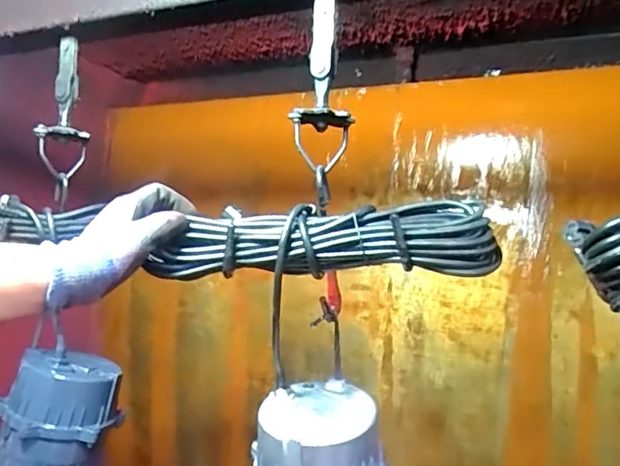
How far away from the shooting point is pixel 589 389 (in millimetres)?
1155

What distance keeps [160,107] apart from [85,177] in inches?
15.83

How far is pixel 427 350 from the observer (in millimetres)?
1296

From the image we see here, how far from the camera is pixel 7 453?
0.714 m

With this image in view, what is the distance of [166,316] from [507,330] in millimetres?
935

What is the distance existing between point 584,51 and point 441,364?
0.849 meters

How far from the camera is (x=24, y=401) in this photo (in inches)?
29.01

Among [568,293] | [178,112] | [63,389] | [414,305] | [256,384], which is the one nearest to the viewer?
[63,389]

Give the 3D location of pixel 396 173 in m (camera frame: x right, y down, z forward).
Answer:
(0.225, -0.153, 1.394)

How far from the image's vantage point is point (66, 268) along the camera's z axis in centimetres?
48.7

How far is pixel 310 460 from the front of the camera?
0.546 meters

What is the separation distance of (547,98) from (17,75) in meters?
1.332

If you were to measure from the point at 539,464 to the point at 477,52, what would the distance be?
3.403ft

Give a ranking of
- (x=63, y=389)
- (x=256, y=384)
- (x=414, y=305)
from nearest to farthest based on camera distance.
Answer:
(x=63, y=389) < (x=414, y=305) < (x=256, y=384)

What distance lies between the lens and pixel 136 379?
1.610 metres

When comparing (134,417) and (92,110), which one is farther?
(92,110)

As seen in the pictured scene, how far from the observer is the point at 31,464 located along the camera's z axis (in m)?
0.719

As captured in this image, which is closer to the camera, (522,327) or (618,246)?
(618,246)

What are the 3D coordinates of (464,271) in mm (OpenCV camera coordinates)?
(150, 37, 521)

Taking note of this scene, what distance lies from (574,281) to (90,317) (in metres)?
1.321

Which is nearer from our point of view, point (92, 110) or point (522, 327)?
point (522, 327)

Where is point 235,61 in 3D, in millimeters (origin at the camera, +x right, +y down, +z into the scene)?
(-224, -515, 1648)

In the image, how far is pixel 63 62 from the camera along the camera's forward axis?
784 mm
